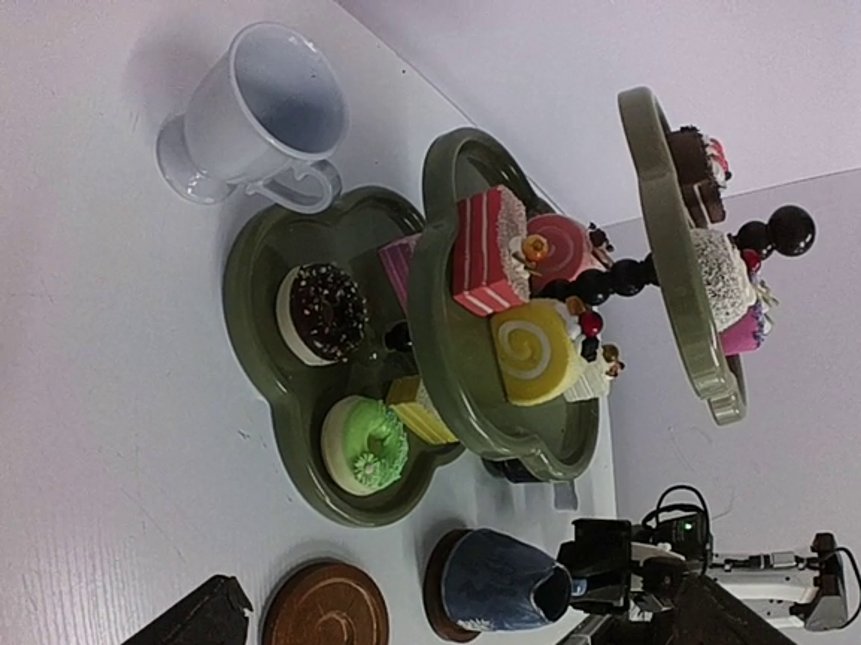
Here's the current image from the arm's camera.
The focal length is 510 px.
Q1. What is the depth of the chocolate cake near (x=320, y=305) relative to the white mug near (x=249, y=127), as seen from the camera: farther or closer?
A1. Farther.

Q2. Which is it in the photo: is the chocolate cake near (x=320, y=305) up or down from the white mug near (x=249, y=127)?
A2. Down.

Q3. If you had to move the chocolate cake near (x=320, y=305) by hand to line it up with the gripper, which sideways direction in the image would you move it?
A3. Right.

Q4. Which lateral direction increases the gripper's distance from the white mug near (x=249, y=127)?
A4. Right.

